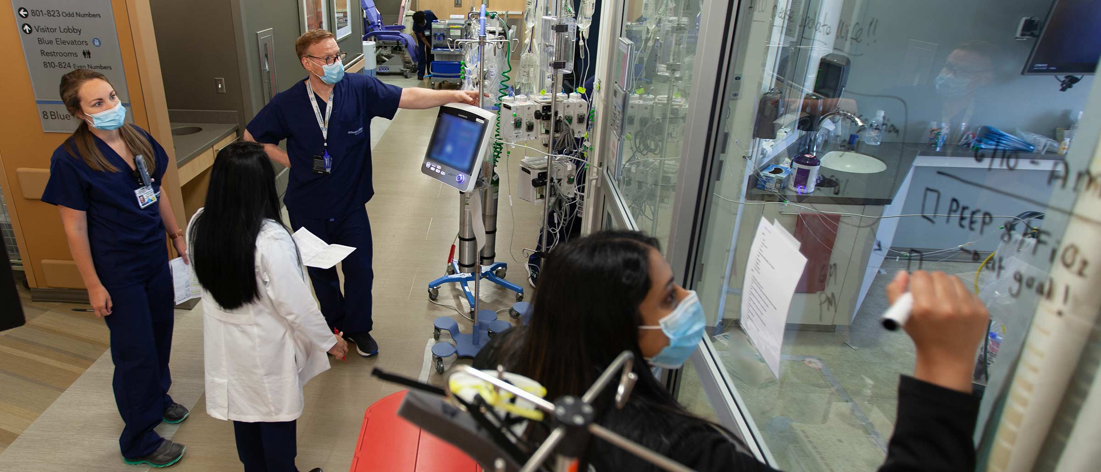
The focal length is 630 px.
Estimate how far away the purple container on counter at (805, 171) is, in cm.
153.5
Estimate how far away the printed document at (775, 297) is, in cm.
139.3
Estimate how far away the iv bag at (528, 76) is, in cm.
456.6
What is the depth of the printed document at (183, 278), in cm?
261.9
